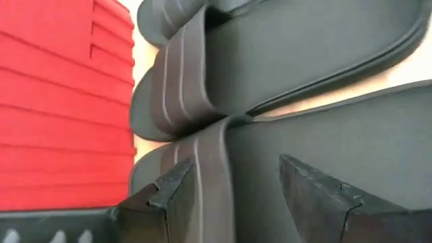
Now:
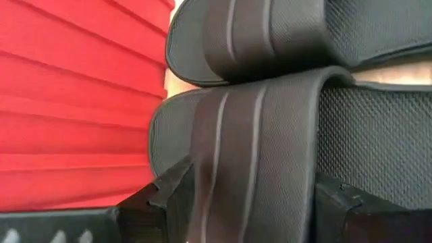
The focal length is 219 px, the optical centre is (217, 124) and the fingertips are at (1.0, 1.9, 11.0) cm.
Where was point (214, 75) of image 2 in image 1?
[164, 133]
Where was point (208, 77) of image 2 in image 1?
[162, 135]
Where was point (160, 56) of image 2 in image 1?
[127, 124]
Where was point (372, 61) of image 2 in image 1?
[253, 111]
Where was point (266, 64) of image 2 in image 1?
[189, 122]
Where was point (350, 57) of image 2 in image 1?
[238, 111]
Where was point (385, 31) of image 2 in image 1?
[255, 93]
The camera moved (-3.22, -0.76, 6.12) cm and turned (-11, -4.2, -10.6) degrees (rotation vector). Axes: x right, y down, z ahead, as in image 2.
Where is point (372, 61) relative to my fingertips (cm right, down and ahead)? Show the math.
Same point in image 1: (253, 111)
Lens distortion: small
Without the rotation = (253, 111) rotated by (11, 4.2, 10.6) degrees = (277, 76)
Shift in x = 277 - 372 = -95 px
Pixels from centre = 277 - 217 = 60 px
Depth = (focal length × move right - pixels from centre × move ahead) / shift = (219 × (-3.22) - 60 × 6.12) / (-95) = (-705.18 - 367.2) / (-95) = -1072.38 / (-95) = 11.3 cm
Right of the camera = (x - centre x) × depth / focal length = (372 - 217) × 11.3 / 219 = 8.0 cm
Down from the camera = (y - centre y) × depth / focal length = (61 - 124) × 11.3 / 219 = -3.3 cm
From the fingertips = (right, down, depth) - fingertips = (8.0, -3.3, 11.3) - (1.0, 1.9, 11.0) = (7.0, -5.2, 0.3) cm
Between the fingers? no
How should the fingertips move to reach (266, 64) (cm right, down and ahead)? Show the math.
Same point in image 1: (189, 122)
Lens distortion: small
Without the rotation = (189, 122) rotated by (11, 4.2, 10.6) degrees = (209, 76)
Shift in x = 209 - 266 = -57 px
Pixels from centre = 209 - 217 = -8 px
Depth = (focal length × move right - pixels from centre × move ahead) / shift = (219 × (-3.22) - (-8) × 6.12) / (-57) = (-705.18 - (-48.96)) / (-57) = -656.22 / (-57) = 11.5 cm
Right of the camera = (x - centre x) × depth / focal length = (266 - 217) × 11.5 / 219 = 2.6 cm
Down from the camera = (y - centre y) × depth / focal length = (64 - 124) × 11.5 / 219 = -3.2 cm
From the fingertips = (right, down, depth) - fingertips = (2.6, -3.2, 11.5) - (1.0, 1.9, 11.0) = (1.6, -5.1, 0.5) cm
Between the fingers? no
